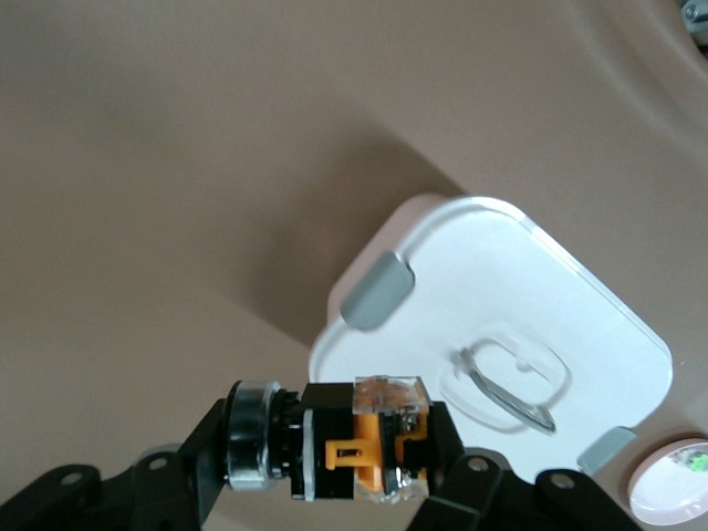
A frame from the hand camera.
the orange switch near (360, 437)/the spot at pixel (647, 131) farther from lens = The spot at pixel (647, 131).
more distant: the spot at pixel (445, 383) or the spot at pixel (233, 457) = The spot at pixel (445, 383).
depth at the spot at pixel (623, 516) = 3.6 inches.
